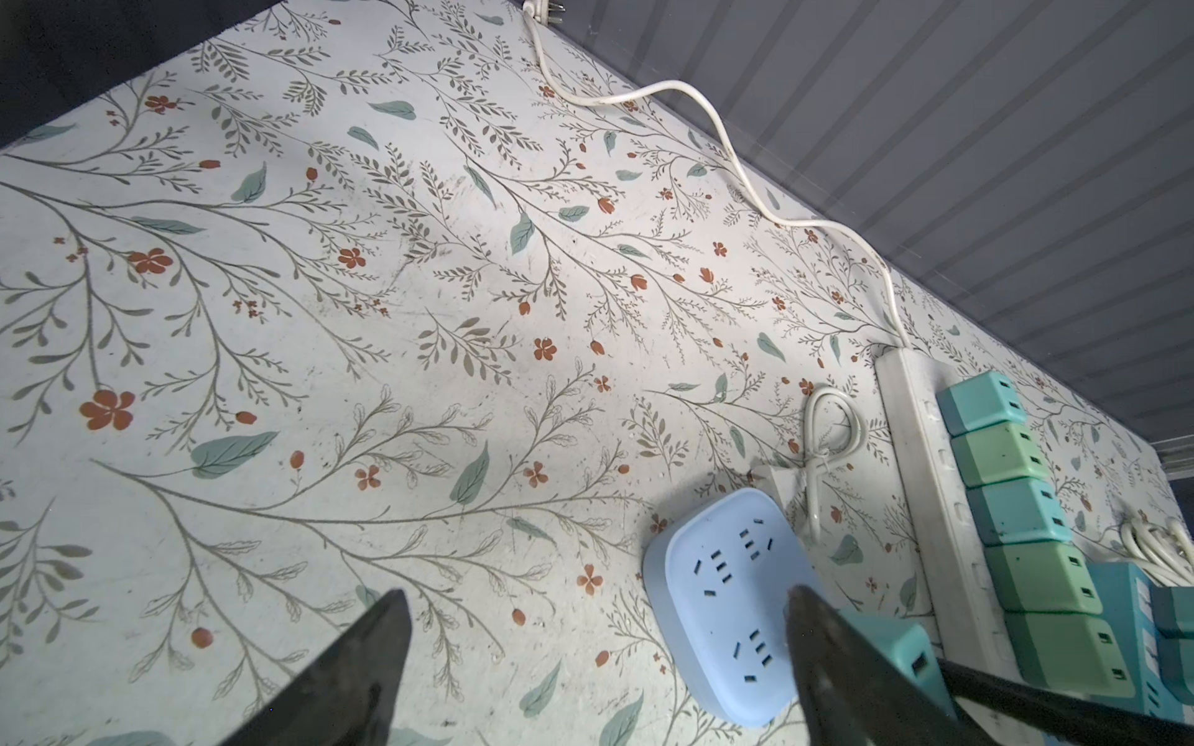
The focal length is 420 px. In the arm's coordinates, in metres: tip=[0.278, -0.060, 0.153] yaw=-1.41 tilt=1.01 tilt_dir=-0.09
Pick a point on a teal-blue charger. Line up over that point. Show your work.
Teal-blue charger: at (980, 402)
Spot straight below the gripper: (488, 618)
Offset right in the picture ≈ 0.375 m
Offset up in the picture ≈ 0.144 m
Picture right, in the arm's axes = (cos(yaw), sin(yaw)) = (cos(-1.41), sin(-1.41)) = (0.160, -0.987)
Picture up, in the arm's axes = (-sin(yaw), cos(yaw)) = (0.987, 0.160)
Move = offset right × picture right + offset up × picture up = 0.375 × (0.160, -0.987) + 0.144 × (0.987, 0.160) = (0.202, -0.347) m
Target = tip + move = (0.278, -0.060) + (0.202, -0.347) = (0.480, -0.407) m
Length of the move = √(0.202² + (-0.347)²) = 0.402 m
Lined up to begin with (within 0.02 m)? 0.402 ≥ 0.02, so no
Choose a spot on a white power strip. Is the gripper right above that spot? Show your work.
White power strip: at (967, 612)
Spot straight below the gripper: (488, 618)
Offset right in the picture ≈ 0.332 m
Offset up in the picture ≈ 0.001 m
Picture right, in the arm's axes = (cos(yaw), sin(yaw)) = (cos(-1.41), sin(-1.41)) = (0.160, -0.987)
Picture up, in the arm's axes = (-sin(yaw), cos(yaw)) = (0.987, 0.160)
Move = offset right × picture right + offset up × picture up = 0.332 × (0.160, -0.987) + 0.001 × (0.987, 0.160) = (0.054, -0.328) m
Target = tip + move = (0.278, -0.060) + (0.054, -0.328) = (0.332, -0.388) m
Length of the move = √(0.054² + (-0.328)²) = 0.332 m
Lined up (within 0.02 m)? 0.332 ≥ 0.02, so no
